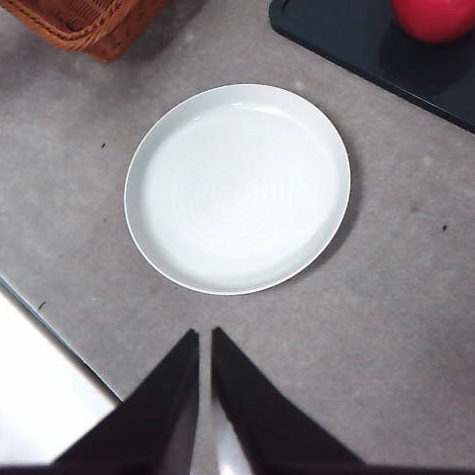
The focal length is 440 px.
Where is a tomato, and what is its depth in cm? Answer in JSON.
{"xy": [442, 16], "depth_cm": 32.9}
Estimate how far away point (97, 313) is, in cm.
37.6
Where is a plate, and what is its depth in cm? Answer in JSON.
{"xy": [237, 189], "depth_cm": 37.5}
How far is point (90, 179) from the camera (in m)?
0.419
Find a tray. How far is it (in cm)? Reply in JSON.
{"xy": [353, 45], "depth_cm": 39.1}
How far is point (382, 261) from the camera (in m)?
0.333
